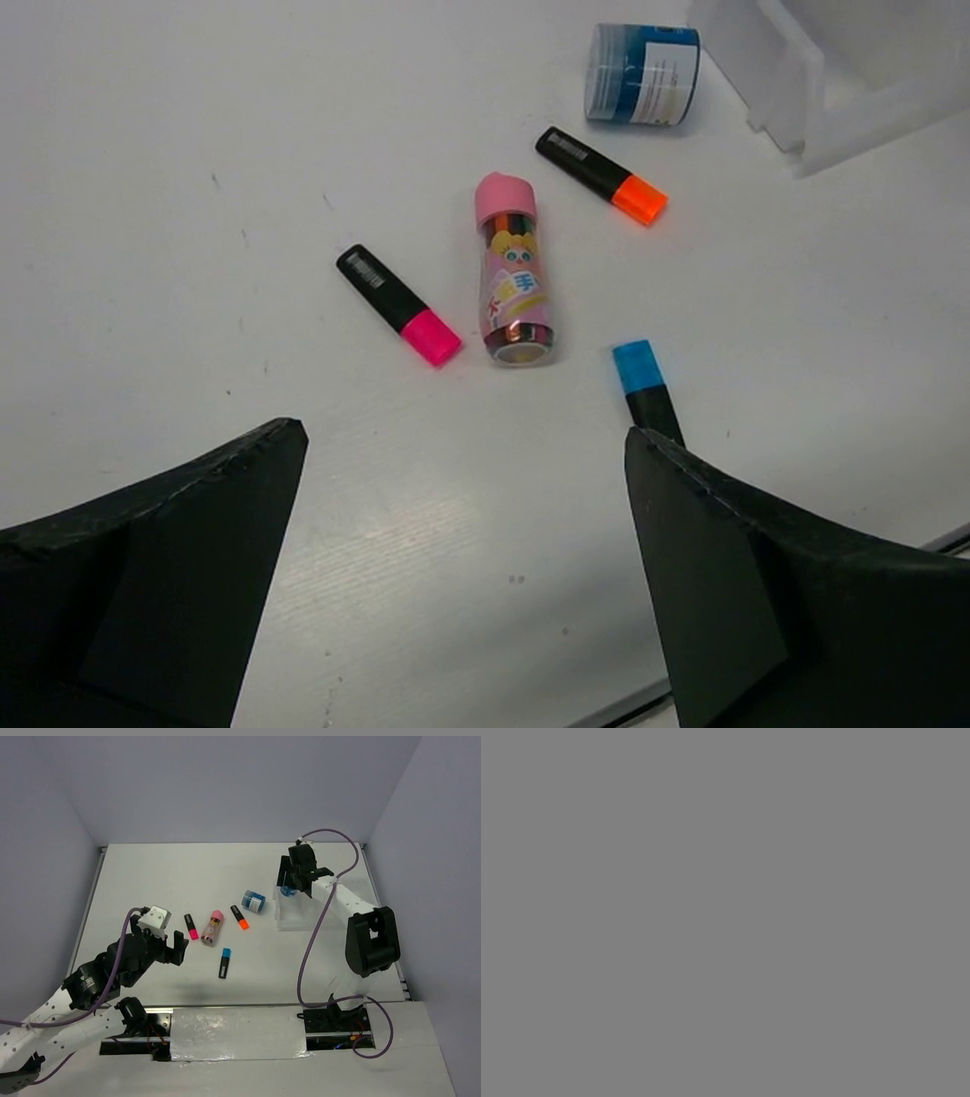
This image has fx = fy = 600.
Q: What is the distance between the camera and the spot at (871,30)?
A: It's roughly 45.2 centimetres from the lens.
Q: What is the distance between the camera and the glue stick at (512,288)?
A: It's roughly 36.8 centimetres from the lens.
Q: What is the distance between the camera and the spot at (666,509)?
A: It's roughly 11.6 centimetres from the lens.
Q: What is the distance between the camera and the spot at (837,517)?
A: It's roughly 36.7 centimetres from the lens.
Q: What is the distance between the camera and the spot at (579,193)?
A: It's roughly 44.0 centimetres from the lens.
